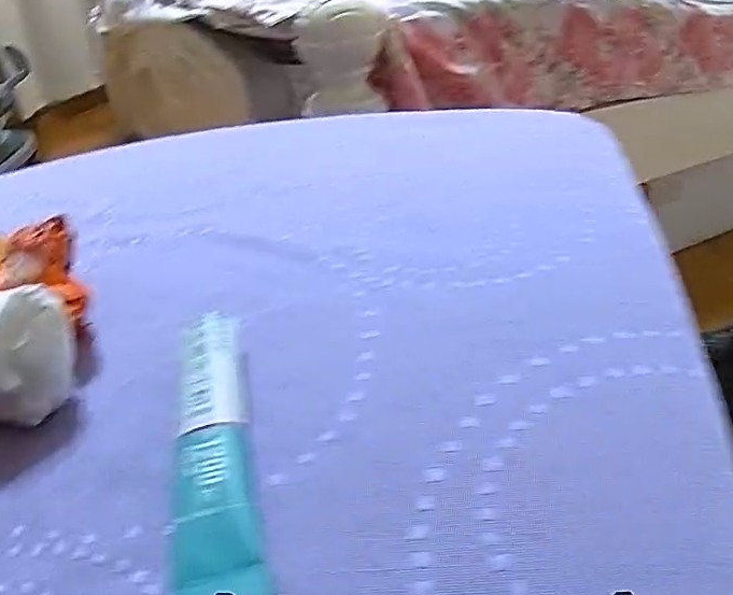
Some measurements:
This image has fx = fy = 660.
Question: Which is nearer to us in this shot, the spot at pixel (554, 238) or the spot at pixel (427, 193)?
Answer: The spot at pixel (554, 238).

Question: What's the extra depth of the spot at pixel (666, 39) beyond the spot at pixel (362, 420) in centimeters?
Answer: About 76.8 cm.

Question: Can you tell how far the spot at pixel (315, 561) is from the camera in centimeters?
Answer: About 13.8 cm.

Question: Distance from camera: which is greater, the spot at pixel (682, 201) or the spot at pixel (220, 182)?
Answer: The spot at pixel (682, 201).

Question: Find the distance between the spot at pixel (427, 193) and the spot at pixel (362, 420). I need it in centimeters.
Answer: About 12.6 cm.

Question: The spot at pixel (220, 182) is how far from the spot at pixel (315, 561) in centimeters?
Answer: About 21.3 cm.

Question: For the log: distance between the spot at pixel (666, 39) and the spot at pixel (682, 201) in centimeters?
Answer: About 40.3 cm.

